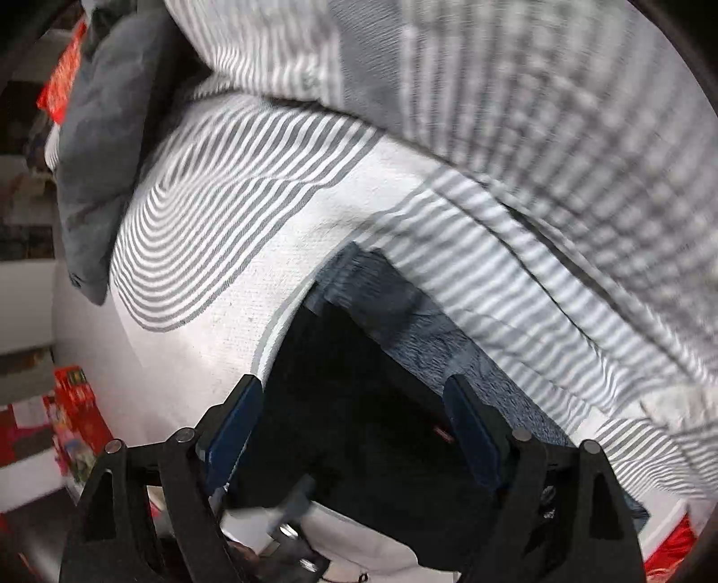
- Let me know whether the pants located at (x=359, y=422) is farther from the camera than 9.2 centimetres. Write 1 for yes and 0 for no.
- 1
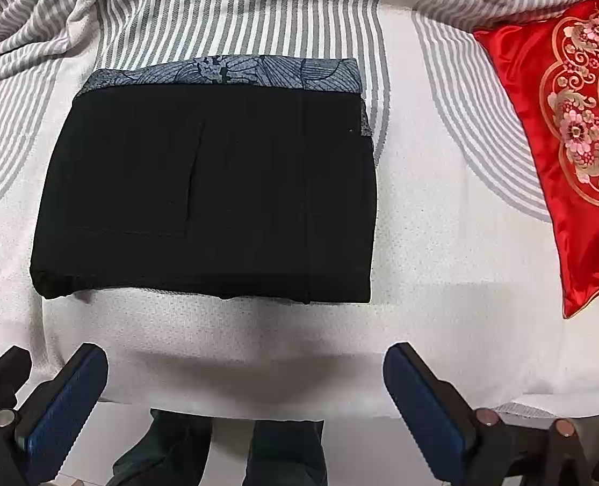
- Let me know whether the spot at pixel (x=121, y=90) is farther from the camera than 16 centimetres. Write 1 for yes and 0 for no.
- 1
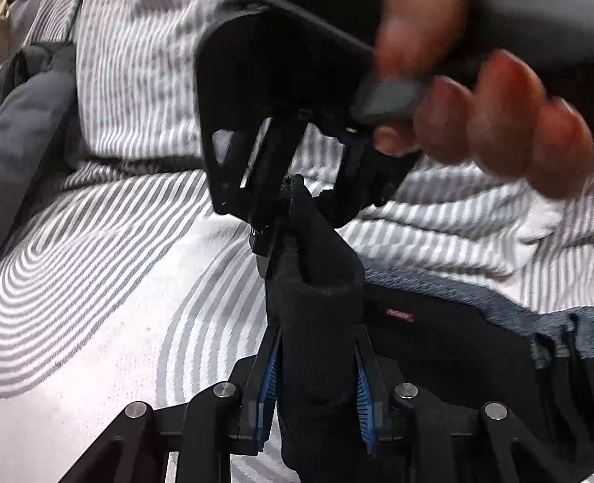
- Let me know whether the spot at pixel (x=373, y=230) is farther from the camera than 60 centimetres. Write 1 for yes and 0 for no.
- 0
